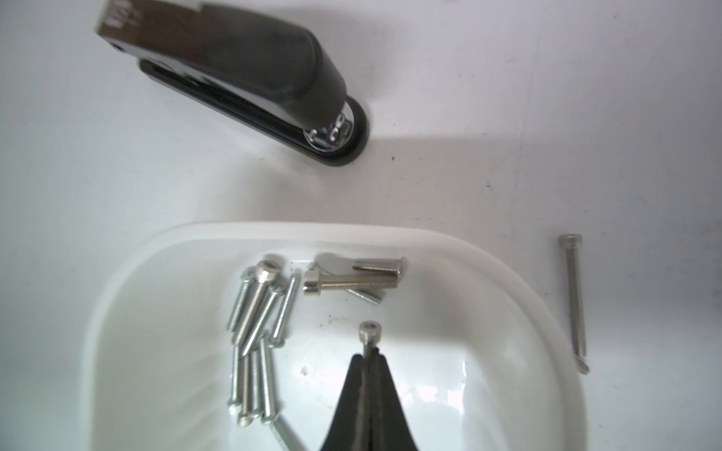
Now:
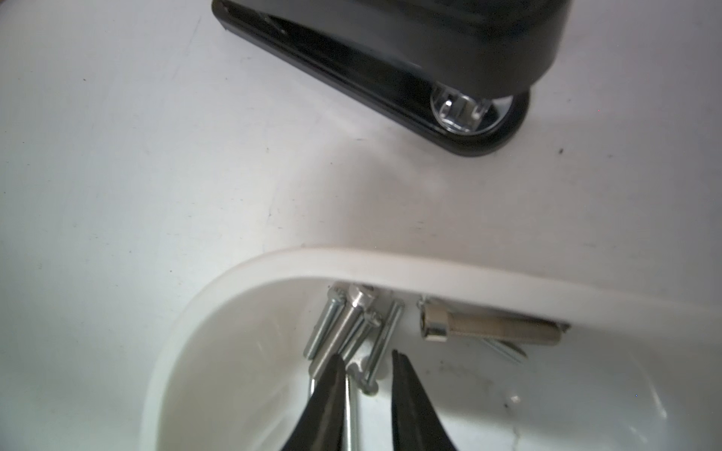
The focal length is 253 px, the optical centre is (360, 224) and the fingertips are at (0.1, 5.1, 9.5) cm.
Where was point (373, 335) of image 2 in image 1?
[278, 303]
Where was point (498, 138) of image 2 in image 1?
[351, 151]
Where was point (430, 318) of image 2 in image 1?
[307, 279]
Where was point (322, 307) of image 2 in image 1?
[238, 288]
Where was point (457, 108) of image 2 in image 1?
[321, 134]
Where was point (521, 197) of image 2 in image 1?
[372, 191]
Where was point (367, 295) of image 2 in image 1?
[271, 273]
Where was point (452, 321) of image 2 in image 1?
[322, 278]
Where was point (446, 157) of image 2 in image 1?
[322, 168]
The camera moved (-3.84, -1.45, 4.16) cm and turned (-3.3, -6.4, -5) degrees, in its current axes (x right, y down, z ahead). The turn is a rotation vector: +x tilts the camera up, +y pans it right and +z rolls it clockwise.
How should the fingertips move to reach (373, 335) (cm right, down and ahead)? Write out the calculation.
In image 1: (278, 303)
Lens distortion: small
With the camera's turn undone = (278, 303) rotated by (3.3, 6.4, 5) degrees = (304, 279)
Parallax in x = 304 - 373 = -69 px
Pixels from centre = 304 - 360 = -56 px
Depth = (focal length * move right - pixels from centre * move ahead) / parallax = (253 * (-3.84) - (-56) * 4.16) / (-69) = (-971.52 - (-232.96)) / (-69) = -738.56 / (-69) = 10.7 cm
Right of the camera: about 0.5 cm
Down from the camera: about 4.4 cm
From the fingertips = (right, down, depth) - fingertips = (0.5, 4.4, 10.7) - (0.1, 5.1, 9.5) = (0.4, -0.7, 1.2) cm
Between the fingers? maybe
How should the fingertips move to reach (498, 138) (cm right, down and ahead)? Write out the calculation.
In image 1: (351, 151)
Lens distortion: small
With the camera's turn undone = (351, 151) rotated by (3.3, 6.4, 5) degrees = (387, 135)
Parallax in x = 387 - 498 = -111 px
Pixels from centre = 387 - 360 = 27 px
Depth = (focal length * move right - pixels from centre * move ahead) / parallax = (253 * (-3.84) - 27 * 4.16) / (-111) = (-971.52 - 112.32) / (-111) = -1083.84 / (-111) = 9.8 cm
Right of the camera: about 5.3 cm
Down from the camera: about -3.1 cm
From the fingertips = (right, down, depth) - fingertips = (5.3, -3.1, 9.8) - (0.1, 5.1, 9.5) = (5.2, -8.2, 0.3) cm
Between the fingers? no
